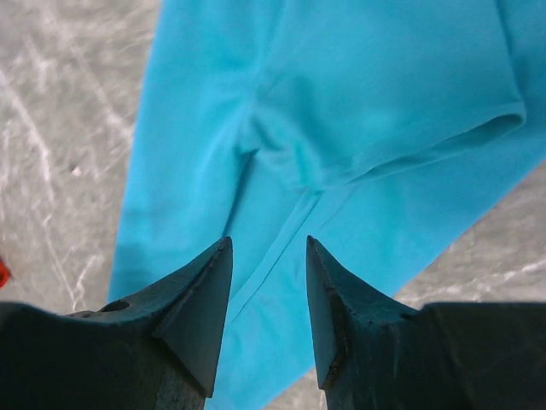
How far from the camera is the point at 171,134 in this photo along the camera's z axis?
25.8cm

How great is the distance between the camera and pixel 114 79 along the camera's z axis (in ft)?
0.84

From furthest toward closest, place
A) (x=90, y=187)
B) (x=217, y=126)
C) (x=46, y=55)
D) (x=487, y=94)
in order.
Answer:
(x=90, y=187)
(x=46, y=55)
(x=217, y=126)
(x=487, y=94)

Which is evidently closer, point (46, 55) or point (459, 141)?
point (459, 141)

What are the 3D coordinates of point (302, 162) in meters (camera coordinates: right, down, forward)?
(0.015, -0.027, 0.221)

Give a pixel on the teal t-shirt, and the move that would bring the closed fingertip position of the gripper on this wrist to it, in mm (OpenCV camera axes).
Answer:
[367,86], offset (55, -84, 39)

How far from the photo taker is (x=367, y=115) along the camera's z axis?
19.6cm

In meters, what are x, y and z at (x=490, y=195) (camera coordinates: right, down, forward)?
(0.121, -0.005, 0.191)

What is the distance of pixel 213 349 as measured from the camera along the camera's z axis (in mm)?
108

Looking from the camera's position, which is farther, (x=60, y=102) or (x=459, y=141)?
(x=60, y=102)

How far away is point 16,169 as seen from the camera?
0.37 metres

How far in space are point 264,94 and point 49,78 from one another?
0.20m

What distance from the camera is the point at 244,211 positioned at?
0.27 meters

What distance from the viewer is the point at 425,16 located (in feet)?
0.53

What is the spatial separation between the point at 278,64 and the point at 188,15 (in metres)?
0.07

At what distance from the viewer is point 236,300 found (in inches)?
12.75

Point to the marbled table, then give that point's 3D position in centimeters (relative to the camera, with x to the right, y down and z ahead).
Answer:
[68, 128], at (-19.2, -6.8, 30.2)

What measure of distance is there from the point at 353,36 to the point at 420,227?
0.405ft

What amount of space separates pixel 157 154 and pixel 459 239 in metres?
0.23
